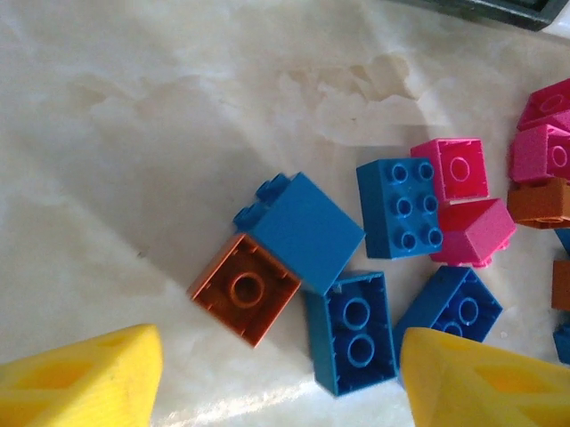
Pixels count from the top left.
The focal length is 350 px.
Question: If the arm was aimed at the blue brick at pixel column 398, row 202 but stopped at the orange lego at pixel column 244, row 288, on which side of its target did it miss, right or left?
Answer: Left.

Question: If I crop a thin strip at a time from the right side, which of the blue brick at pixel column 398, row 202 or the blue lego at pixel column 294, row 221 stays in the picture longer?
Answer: The blue lego.

